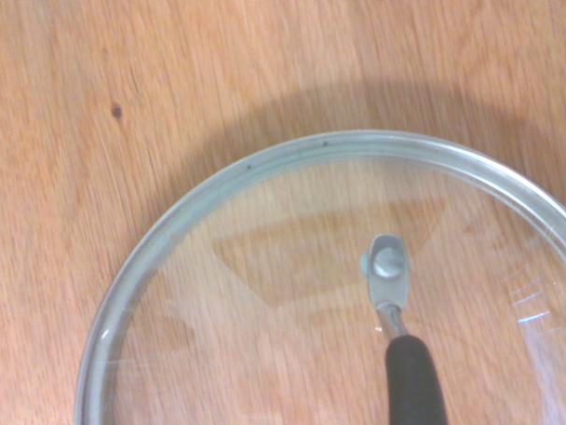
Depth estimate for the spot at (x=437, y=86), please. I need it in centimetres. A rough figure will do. 18 centimetres.
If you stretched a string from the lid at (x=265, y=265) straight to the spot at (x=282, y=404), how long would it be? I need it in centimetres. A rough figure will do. 5 centimetres.
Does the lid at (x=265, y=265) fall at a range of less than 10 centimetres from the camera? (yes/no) No.
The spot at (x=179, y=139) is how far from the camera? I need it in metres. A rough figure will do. 0.18 metres.
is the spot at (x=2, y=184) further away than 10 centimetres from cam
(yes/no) Yes.
